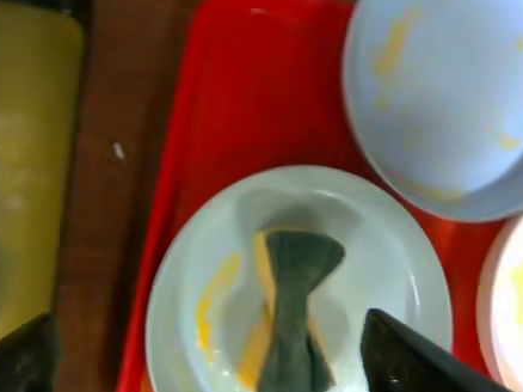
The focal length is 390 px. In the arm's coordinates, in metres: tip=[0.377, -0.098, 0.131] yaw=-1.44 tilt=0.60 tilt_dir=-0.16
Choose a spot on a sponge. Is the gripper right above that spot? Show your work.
Sponge: pixel (290, 314)
Spot straight below the gripper: (168, 281)
Offset right in the image ≈ 0.067 m
Offset up in the image ≈ -0.018 m
Image right, in the arm's axes = (cos(yaw), sin(yaw)) = (cos(-1.44), sin(-1.44)) = (0.130, -0.991)
Image up, in the arm's axes = (-sin(yaw), cos(yaw)) = (0.991, 0.130)
Move = offset right × image right + offset up × image up = 0.067 × (0.130, -0.991) + (-0.018) × (0.991, 0.130) = (-0.009, -0.069) m
New position = tip + move = (0.377, -0.098) + (-0.009, -0.069) = (0.368, -0.167) m
Length of the move = √((-0.009)² + (-0.069)²) = 0.070 m
Lined up (within 0.02 m)? 0.070 ≥ 0.02, so no
